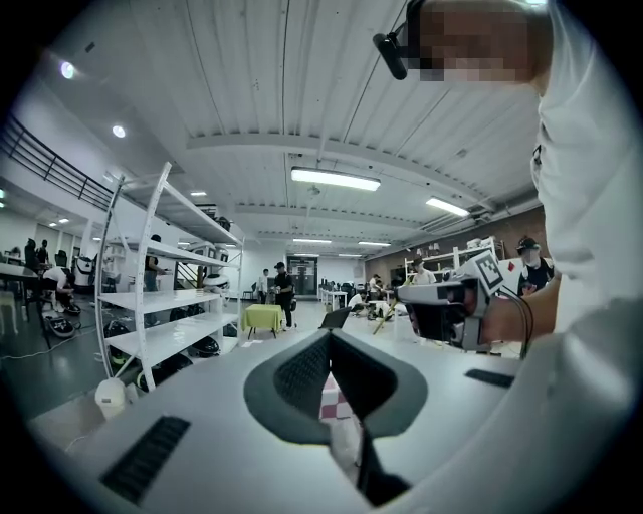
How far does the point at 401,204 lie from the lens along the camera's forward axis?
9.798ft

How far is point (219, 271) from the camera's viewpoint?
2256mm

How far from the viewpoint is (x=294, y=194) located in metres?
2.84

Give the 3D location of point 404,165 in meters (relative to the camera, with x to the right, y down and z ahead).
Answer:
(1.094, -1.254, 1.748)

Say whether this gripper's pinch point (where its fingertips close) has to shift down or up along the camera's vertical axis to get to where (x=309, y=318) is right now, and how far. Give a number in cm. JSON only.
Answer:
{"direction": "down", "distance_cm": 180.9}

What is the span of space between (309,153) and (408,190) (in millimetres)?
1955

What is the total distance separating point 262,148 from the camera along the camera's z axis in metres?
1.40

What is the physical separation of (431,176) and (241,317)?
13.030ft

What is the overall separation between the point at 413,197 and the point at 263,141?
9.055ft

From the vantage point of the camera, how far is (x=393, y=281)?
486.1 centimetres

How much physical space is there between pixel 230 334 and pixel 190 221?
7.528 feet

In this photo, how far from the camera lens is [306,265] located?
5.21m

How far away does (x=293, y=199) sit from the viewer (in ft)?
9.95

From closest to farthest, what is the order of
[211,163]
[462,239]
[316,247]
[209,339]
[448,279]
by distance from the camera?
[448,279]
[209,339]
[211,163]
[462,239]
[316,247]

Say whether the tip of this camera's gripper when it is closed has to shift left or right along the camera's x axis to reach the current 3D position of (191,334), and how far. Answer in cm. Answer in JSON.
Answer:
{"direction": "left", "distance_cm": 124.1}

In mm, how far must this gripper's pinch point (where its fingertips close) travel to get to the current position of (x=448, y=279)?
251

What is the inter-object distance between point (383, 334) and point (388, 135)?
3.77 metres

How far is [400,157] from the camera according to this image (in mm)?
1745

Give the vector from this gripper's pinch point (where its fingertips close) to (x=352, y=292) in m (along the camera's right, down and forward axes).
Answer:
(0.929, 1.149, 4.842)

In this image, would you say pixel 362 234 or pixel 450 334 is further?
pixel 362 234

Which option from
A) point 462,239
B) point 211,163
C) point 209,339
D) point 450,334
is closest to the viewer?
point 450,334

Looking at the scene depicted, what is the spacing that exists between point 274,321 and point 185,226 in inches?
83.24

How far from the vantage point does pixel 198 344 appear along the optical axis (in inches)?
53.83

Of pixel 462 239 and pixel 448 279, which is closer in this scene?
pixel 448 279

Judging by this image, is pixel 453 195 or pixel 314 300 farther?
pixel 314 300

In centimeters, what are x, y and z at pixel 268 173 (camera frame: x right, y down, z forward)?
(-89.4, -135.7, 219.7)

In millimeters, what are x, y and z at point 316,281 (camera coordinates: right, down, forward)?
(-246, 863, 5209)
